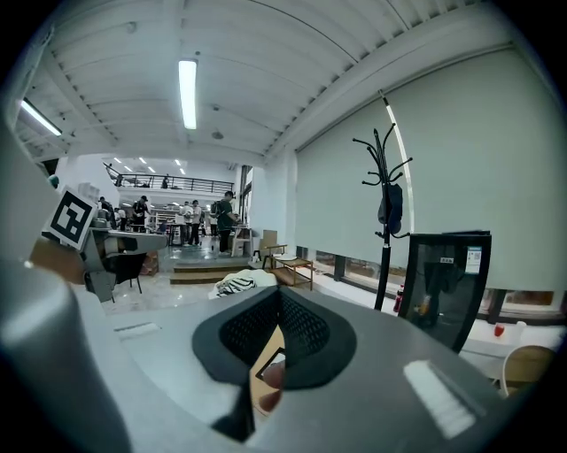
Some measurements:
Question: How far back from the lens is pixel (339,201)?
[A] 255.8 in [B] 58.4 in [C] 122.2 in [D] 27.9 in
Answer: B

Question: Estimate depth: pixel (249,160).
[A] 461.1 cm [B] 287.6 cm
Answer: B

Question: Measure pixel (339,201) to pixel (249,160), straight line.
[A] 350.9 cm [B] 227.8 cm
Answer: B

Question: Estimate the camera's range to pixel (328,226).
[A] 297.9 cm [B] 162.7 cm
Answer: B

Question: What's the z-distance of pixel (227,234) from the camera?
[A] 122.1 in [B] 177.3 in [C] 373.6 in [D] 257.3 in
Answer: A

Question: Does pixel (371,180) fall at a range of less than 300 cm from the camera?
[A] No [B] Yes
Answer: B

